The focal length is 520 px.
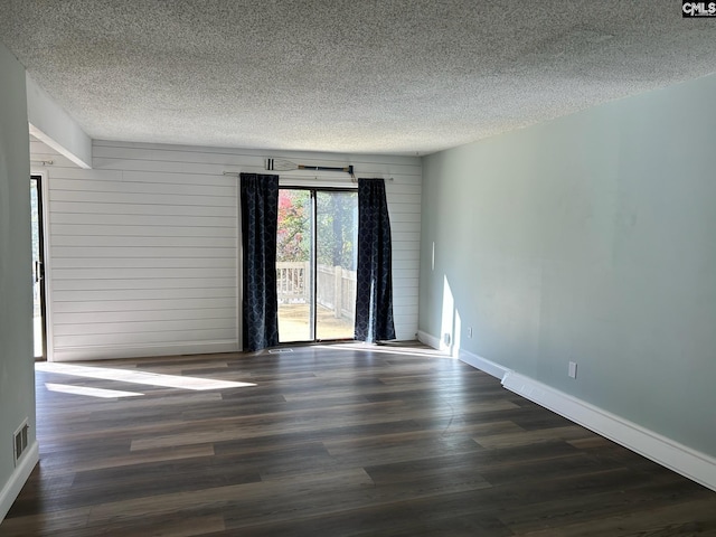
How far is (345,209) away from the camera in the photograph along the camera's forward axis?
6.49m

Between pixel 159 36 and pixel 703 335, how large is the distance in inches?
133

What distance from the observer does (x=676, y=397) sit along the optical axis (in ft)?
10.5

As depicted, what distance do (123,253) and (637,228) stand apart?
4.92 m

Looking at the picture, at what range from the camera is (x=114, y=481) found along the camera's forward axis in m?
2.92

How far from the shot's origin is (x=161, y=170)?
571cm

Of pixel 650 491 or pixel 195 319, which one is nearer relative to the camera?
pixel 650 491

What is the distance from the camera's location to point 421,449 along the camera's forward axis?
3406mm

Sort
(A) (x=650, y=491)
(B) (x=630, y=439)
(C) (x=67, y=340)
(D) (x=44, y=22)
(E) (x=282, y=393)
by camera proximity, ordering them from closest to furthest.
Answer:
(D) (x=44, y=22)
(A) (x=650, y=491)
(B) (x=630, y=439)
(E) (x=282, y=393)
(C) (x=67, y=340)

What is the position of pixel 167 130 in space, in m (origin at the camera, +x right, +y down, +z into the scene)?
(-1.79, -1.29, 4.87)

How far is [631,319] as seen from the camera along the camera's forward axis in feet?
11.6

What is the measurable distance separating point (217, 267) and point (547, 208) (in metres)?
3.63

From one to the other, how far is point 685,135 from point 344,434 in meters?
2.89

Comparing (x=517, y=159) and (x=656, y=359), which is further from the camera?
(x=517, y=159)

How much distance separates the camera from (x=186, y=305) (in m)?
5.92

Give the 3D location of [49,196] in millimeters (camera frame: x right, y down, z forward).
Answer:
(-3176, -744, 5359)

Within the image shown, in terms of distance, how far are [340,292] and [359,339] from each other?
642 millimetres

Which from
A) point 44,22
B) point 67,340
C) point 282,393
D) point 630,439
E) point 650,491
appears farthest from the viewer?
point 67,340

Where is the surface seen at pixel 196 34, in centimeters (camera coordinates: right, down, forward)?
(-77, -112, 249)

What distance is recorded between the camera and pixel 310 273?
21.1 feet

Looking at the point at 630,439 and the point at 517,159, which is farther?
the point at 517,159

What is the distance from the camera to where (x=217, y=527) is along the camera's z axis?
8.16 feet

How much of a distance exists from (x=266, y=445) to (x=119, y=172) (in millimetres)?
3640
